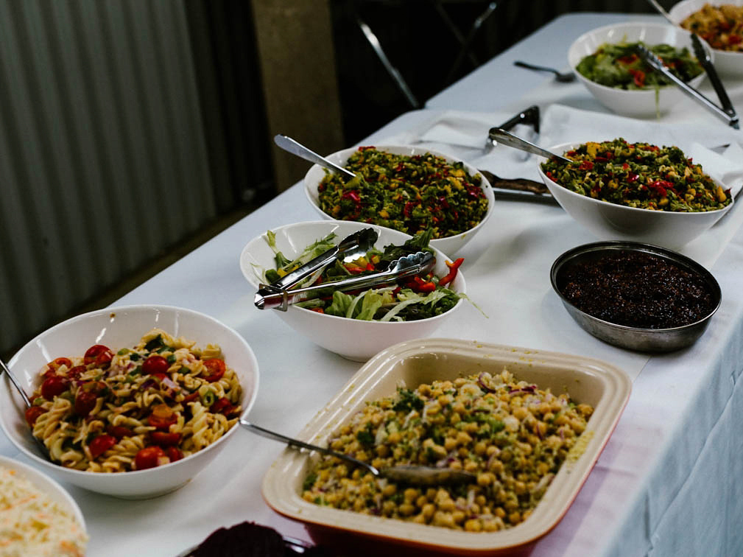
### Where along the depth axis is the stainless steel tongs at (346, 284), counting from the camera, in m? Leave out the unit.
1.432

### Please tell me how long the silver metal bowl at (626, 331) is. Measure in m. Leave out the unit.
0.194

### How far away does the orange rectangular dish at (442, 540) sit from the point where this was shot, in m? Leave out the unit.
1.102

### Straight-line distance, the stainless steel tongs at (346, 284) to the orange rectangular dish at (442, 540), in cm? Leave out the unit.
41.7

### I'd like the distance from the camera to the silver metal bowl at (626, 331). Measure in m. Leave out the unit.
1.429

